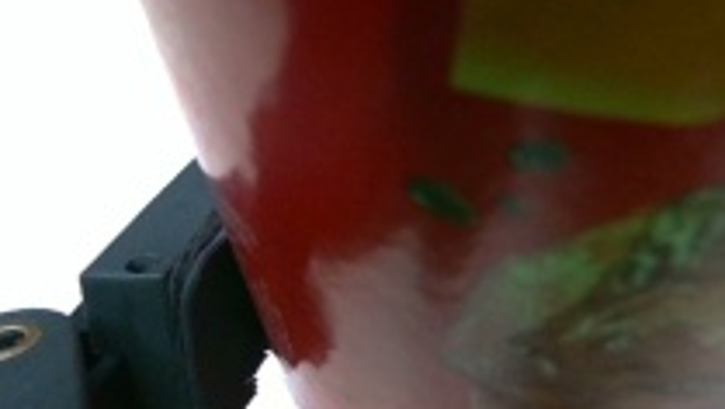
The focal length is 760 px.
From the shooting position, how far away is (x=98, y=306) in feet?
0.247

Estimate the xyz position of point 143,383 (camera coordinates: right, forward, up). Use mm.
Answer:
(-20, 77, -17)

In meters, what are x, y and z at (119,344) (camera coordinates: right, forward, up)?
(-0.022, 0.076, -0.013)

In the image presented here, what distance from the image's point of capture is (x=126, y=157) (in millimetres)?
214

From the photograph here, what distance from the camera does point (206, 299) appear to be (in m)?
0.078

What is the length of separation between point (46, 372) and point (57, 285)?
130mm

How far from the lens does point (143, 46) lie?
0.243 meters

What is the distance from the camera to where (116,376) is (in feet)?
0.246

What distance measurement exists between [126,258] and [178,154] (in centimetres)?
14.0

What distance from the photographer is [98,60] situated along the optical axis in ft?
0.790

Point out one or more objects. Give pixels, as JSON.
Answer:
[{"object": "can", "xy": [640, 77]}]

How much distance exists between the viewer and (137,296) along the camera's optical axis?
7.4 cm

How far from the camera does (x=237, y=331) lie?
8.4cm
